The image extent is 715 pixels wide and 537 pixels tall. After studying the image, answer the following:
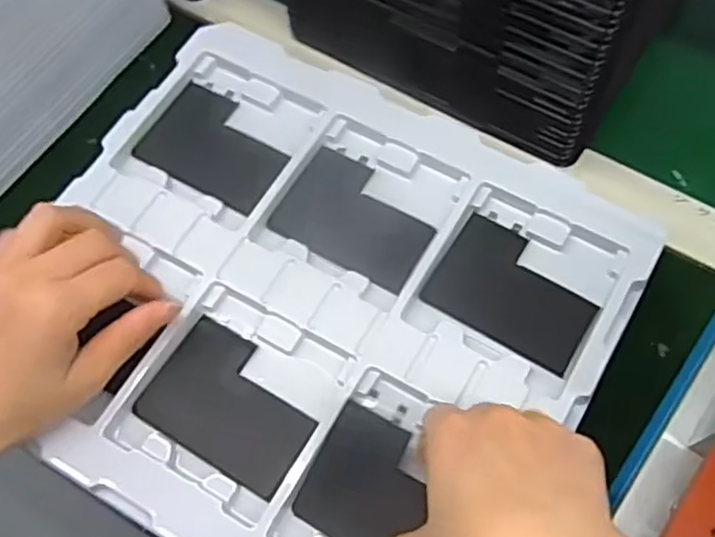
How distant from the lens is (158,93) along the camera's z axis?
453mm

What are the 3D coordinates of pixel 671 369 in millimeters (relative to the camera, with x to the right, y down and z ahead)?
(177, 57, 382)

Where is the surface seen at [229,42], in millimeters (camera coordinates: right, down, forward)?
(-82, -144, 463)

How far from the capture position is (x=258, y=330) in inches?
14.98

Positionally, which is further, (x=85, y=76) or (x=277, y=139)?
(x=85, y=76)

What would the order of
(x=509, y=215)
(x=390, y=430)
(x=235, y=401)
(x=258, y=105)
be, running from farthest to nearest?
(x=258, y=105) → (x=509, y=215) → (x=235, y=401) → (x=390, y=430)

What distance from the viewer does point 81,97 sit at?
19.01 inches

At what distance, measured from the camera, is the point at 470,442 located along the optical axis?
0.887 feet

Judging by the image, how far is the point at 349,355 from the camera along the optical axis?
366 mm

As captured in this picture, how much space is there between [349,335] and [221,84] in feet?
0.643

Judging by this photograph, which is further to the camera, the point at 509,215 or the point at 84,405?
the point at 509,215

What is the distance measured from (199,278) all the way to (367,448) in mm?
137

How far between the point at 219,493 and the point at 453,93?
282 millimetres

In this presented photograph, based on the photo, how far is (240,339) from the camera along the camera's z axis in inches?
15.04

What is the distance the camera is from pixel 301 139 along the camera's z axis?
1.405ft

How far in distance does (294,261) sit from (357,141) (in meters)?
0.092

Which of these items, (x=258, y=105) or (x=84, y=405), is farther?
(x=258, y=105)

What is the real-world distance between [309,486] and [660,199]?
28.2cm

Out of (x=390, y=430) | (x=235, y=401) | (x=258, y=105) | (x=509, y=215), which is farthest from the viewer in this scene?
(x=258, y=105)

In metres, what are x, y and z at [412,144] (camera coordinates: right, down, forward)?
(0.033, -0.074, 0.423)

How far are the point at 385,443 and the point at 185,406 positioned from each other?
112 millimetres

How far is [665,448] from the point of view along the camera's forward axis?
311mm

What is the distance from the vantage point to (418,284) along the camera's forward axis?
1.264ft
